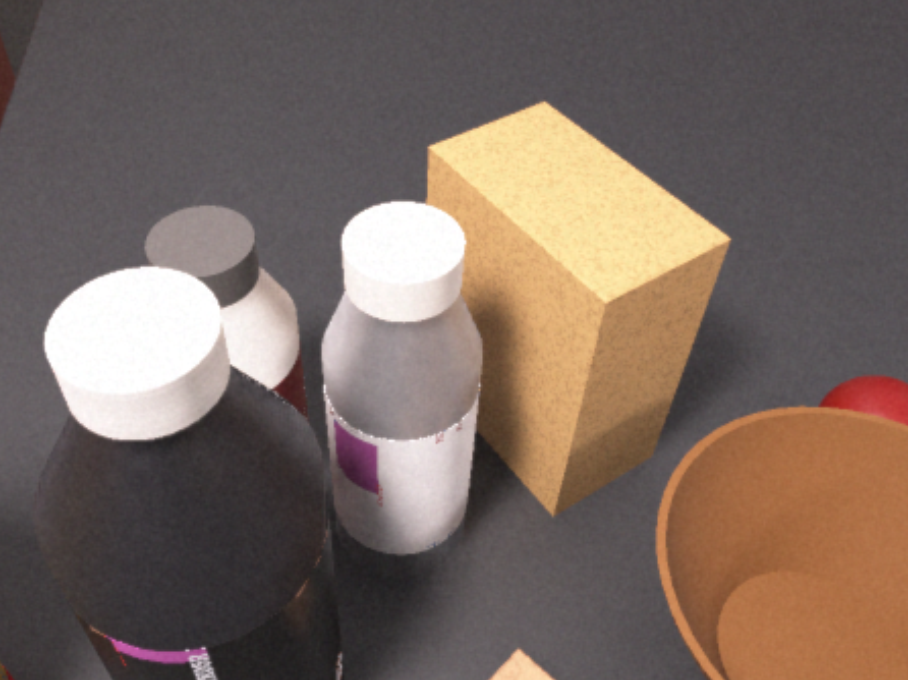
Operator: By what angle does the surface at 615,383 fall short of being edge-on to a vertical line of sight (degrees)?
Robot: 0
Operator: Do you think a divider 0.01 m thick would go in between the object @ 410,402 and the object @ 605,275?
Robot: Yes.
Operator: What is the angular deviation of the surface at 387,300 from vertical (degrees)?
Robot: 0
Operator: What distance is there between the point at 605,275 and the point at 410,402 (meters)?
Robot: 0.06
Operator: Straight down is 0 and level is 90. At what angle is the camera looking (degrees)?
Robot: 43
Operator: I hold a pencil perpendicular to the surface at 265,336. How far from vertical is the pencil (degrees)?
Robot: 63
